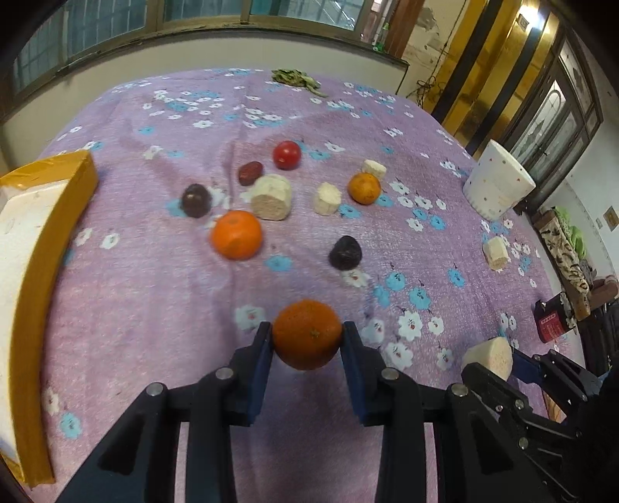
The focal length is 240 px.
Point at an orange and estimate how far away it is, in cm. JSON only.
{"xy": [308, 335], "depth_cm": 10.3}
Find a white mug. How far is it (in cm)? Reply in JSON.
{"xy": [497, 186], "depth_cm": 23.9}
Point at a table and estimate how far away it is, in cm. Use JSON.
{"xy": [155, 294], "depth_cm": 13.8}
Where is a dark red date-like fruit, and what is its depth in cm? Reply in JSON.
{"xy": [250, 173], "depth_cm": 19.9}
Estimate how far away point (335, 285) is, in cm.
17.2
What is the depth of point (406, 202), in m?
0.25
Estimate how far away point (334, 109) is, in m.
0.35
